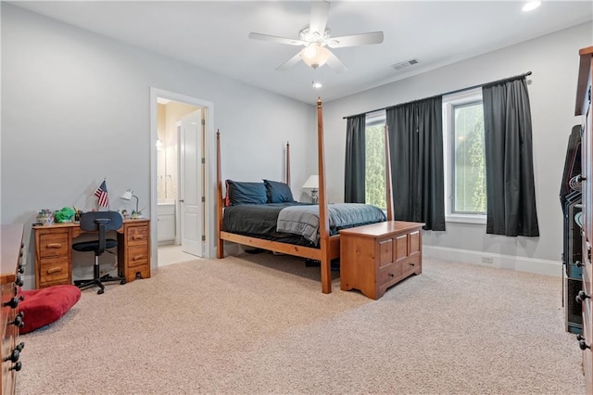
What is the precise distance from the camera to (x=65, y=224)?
2.87m

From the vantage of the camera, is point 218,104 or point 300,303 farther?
point 218,104

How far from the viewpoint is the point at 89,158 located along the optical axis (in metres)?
3.28

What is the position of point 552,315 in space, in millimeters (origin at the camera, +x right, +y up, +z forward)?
(2020, -932, 2285)

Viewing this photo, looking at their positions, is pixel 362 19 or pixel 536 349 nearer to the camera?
pixel 536 349

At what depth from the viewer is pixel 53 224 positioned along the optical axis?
2846 mm

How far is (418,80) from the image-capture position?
14.6ft

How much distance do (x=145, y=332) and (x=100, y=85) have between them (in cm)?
285

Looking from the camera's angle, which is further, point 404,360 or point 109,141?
point 109,141

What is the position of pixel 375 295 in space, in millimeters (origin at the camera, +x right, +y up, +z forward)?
(725, -895, 2652)

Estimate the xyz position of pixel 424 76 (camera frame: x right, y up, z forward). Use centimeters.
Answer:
(194, 183, 438)

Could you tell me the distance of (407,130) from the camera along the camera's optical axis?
4.49 meters

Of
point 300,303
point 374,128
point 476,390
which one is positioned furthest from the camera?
point 374,128

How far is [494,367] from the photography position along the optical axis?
5.40 feet

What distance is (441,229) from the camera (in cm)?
416

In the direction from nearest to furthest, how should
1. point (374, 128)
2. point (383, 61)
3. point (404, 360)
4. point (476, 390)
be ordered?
1. point (476, 390)
2. point (404, 360)
3. point (383, 61)
4. point (374, 128)

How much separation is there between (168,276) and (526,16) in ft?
15.9

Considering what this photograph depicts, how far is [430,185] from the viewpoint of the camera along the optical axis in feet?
13.9

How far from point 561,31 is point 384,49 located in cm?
191

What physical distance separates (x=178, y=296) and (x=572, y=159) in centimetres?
334

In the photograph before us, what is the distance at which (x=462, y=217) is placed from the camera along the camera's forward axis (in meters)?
4.05

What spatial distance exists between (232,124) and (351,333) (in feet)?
12.1

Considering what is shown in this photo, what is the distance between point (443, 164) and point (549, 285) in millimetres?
1872
